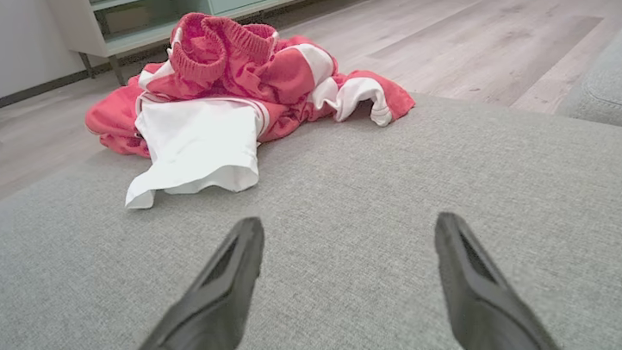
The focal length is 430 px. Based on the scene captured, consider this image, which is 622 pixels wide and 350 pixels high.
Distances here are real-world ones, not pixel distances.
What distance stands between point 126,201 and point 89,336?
0.422 feet

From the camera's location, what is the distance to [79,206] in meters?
0.35

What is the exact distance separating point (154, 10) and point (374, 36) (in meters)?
1.11

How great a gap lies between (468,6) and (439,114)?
2431mm

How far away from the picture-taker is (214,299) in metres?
0.08

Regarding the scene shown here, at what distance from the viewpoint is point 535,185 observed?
0.26 m

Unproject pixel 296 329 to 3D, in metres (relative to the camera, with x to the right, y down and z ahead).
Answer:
(-0.007, 0.074, 0.201)

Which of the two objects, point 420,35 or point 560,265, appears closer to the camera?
point 560,265

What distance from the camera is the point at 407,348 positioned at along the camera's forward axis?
0.588 feet

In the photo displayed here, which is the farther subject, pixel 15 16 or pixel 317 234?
pixel 15 16

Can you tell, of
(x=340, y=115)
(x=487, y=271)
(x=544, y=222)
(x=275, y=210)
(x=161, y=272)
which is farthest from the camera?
(x=340, y=115)

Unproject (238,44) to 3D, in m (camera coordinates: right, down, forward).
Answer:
(-0.059, -0.107, 0.361)

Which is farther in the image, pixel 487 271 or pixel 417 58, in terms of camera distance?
pixel 417 58

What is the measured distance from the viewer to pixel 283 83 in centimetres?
38.2

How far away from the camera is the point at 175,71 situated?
1.195ft

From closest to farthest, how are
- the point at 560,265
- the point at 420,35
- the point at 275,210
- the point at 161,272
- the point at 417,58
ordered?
the point at 560,265, the point at 161,272, the point at 275,210, the point at 417,58, the point at 420,35

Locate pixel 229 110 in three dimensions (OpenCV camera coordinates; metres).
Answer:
(-0.064, -0.050, 0.344)

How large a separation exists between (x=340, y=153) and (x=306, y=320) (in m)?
0.16

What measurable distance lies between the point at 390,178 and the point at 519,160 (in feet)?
0.30

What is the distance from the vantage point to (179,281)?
248 millimetres

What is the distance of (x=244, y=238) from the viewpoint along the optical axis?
0.10 m

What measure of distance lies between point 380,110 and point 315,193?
115 millimetres

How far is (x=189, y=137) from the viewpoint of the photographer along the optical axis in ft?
1.09
